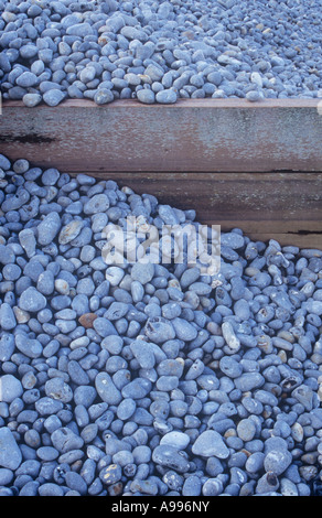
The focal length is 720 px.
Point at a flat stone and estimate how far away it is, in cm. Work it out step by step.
Position in the image: (210, 445)
Endpoints: (194, 442), (228, 450)
Span in the image = sqrt((228 - 194)^2 + (450 - 442)^2) = 35 px
Physical span ≈ 8.0 cm
Distance from the camera = focal length * physical span / span in the image = 720 * 8.0 / 35 = 164.6 cm
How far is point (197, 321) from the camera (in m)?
1.898
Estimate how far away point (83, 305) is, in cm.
184.6
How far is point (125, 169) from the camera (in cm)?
214.7
